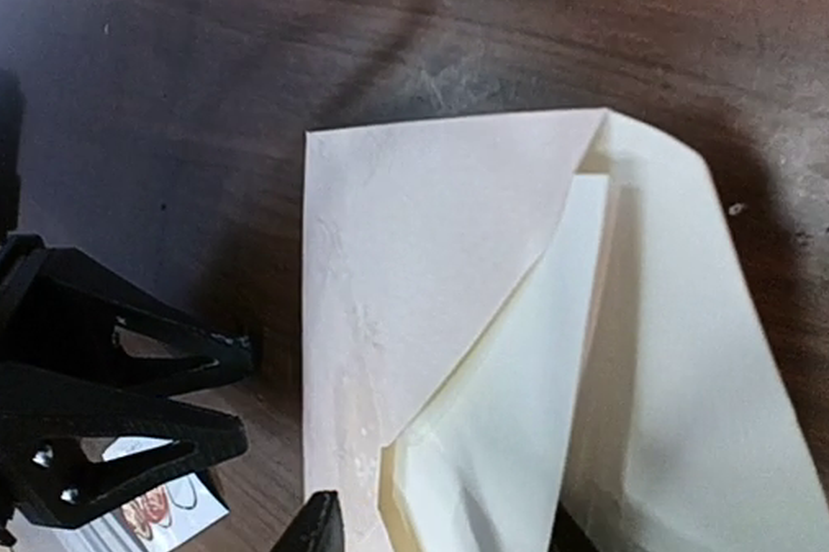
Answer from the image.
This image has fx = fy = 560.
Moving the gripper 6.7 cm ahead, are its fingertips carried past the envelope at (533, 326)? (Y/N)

Y

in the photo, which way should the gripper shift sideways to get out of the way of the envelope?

Left

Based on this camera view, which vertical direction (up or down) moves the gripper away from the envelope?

Down

